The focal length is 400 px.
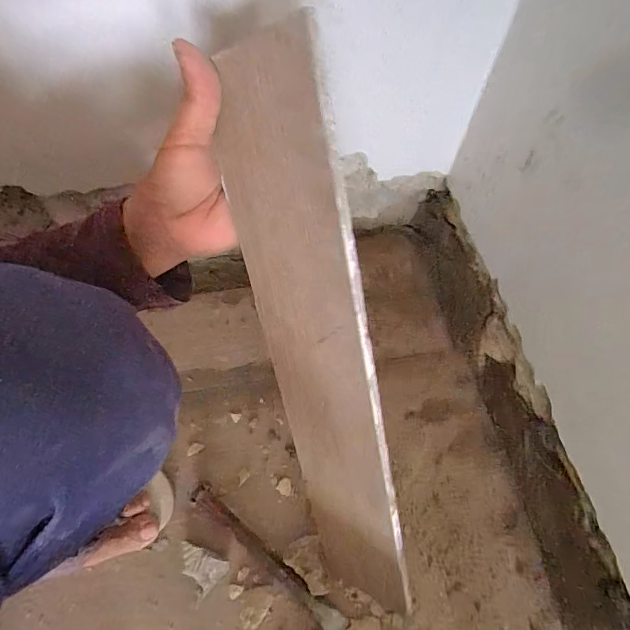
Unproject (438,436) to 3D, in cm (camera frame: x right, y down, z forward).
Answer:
(15.5, 15.1, 50.0)

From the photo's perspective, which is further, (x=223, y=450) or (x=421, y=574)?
(x=223, y=450)

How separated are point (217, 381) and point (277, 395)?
0.268 ft

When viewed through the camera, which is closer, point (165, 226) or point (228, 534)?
point (165, 226)

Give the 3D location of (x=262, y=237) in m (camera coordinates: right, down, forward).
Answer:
(-0.037, -0.055, 0.278)

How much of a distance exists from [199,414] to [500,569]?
38.2 cm

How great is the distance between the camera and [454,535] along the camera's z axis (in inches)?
17.73

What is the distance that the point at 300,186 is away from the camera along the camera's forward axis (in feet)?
0.78

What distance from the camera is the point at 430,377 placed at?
1.747 ft

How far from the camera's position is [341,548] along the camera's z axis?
0.39 metres

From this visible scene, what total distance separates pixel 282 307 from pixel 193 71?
6.08 inches

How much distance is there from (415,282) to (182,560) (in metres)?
0.46

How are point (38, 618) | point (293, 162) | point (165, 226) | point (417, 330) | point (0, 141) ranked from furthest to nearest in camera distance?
point (417, 330)
point (38, 618)
point (0, 141)
point (165, 226)
point (293, 162)

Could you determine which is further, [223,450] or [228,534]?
[223,450]

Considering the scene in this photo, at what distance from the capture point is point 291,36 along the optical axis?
0.20m

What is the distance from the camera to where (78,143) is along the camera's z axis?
1.146 feet

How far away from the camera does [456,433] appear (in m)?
0.50

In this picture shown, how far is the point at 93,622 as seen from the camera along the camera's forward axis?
1.338 ft

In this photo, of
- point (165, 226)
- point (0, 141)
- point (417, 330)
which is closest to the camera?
point (165, 226)

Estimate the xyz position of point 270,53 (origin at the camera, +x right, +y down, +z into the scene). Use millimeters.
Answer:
(-24, -143, 214)

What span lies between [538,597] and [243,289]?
50.2 cm

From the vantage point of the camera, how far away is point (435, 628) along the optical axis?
40.7 cm

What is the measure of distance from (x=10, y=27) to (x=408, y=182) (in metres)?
0.42
